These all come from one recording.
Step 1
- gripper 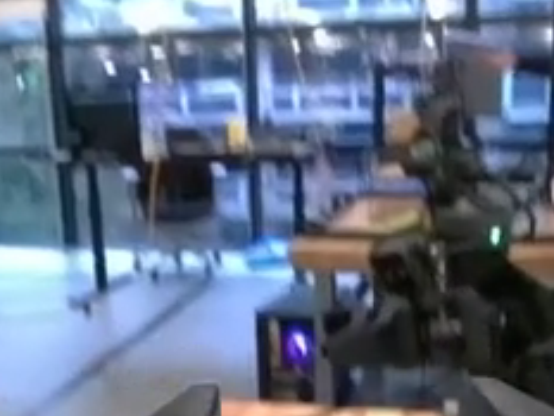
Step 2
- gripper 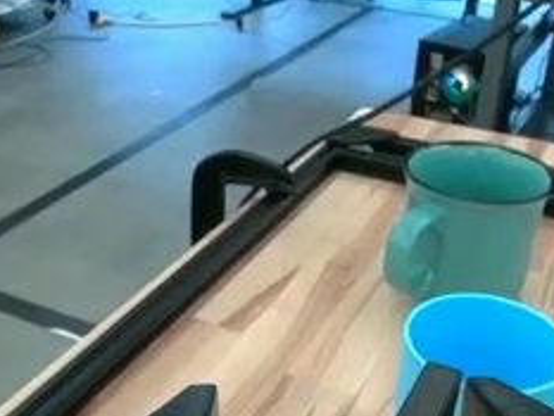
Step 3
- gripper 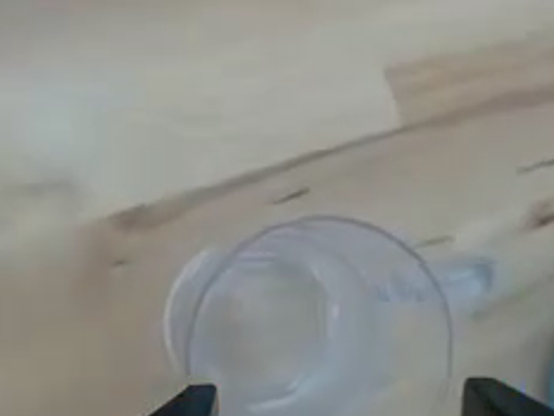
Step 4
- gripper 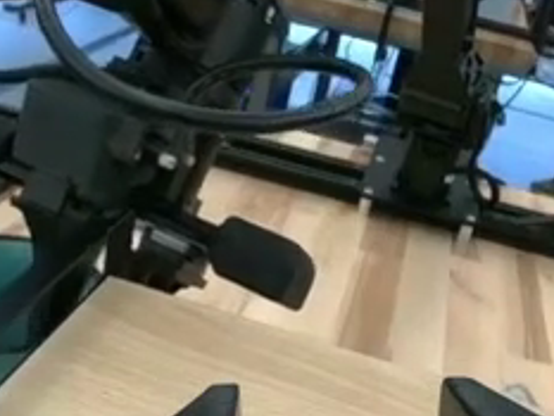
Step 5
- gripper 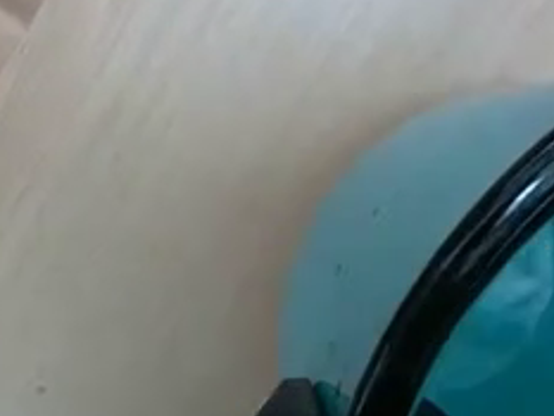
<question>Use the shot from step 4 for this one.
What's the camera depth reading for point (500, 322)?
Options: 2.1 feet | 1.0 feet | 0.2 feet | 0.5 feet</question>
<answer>2.1 feet</answer>
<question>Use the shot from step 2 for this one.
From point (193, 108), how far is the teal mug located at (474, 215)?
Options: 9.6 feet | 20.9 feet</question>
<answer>9.6 feet</answer>
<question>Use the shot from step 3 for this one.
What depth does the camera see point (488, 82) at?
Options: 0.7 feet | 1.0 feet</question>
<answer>1.0 feet</answer>
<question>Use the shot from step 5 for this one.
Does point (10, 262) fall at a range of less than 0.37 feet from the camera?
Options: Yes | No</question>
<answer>No</answer>
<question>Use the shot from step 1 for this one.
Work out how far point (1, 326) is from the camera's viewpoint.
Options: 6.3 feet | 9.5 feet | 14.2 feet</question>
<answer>14.2 feet</answer>
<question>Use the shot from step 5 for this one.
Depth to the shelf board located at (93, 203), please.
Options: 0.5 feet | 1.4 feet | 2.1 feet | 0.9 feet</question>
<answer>0.5 feet</answer>
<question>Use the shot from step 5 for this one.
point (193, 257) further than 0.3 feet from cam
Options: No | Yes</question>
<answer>Yes</answer>
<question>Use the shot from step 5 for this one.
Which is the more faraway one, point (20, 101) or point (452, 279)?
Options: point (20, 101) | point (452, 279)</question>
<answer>point (20, 101)</answer>
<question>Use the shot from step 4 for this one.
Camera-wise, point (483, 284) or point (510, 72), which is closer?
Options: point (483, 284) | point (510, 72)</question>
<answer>point (483, 284)</answer>
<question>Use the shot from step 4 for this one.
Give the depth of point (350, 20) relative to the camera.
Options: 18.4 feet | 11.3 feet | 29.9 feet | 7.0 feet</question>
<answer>7.0 feet</answer>
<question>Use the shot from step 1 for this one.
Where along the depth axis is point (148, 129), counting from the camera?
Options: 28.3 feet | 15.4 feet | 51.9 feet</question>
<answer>15.4 feet</answer>
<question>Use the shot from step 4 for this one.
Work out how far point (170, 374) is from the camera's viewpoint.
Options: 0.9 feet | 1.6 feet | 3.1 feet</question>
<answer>0.9 feet</answer>
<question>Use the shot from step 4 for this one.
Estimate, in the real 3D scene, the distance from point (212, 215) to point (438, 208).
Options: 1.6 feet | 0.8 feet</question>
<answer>0.8 feet</answer>
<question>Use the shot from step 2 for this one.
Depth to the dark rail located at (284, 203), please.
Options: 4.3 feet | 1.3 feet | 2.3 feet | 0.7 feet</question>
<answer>2.3 feet</answer>
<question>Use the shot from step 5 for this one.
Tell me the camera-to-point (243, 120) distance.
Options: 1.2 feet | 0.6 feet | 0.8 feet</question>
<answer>0.6 feet</answer>
